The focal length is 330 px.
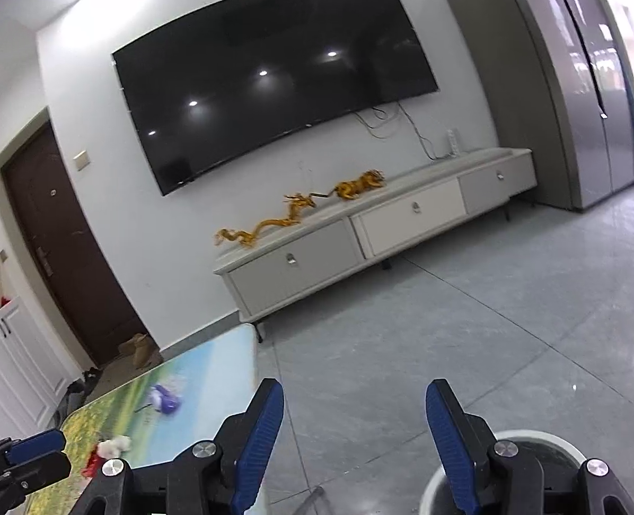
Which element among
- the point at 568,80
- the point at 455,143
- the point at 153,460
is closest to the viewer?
the point at 153,460

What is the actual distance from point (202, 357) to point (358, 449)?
492 mm

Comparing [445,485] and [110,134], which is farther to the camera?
[110,134]

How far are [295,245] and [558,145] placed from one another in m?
1.492

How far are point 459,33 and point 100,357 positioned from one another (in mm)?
3551

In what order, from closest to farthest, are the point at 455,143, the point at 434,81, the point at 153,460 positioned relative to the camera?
1. the point at 153,460
2. the point at 434,81
3. the point at 455,143

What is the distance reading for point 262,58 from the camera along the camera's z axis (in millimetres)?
1391

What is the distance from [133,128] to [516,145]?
2.156 meters

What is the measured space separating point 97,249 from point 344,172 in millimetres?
1844

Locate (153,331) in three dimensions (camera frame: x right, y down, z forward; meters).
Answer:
(-0.953, 0.389, 1.690)

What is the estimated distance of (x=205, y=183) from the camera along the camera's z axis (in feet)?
5.100

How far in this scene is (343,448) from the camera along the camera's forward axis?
765mm

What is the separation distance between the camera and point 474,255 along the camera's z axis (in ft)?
4.752

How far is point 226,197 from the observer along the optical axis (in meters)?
1.596

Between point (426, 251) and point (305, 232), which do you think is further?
point (426, 251)

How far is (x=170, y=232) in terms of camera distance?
1.577 m

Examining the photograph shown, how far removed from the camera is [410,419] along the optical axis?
2.527 feet

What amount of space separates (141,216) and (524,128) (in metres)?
2.164

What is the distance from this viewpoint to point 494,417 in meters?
0.653

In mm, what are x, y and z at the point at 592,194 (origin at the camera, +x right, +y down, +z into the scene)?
(1528, -434, 1346)

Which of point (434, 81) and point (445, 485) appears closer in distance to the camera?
point (445, 485)

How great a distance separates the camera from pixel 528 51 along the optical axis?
1200 millimetres

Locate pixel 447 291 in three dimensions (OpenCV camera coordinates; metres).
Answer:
(0.535, 0.134, 1.263)
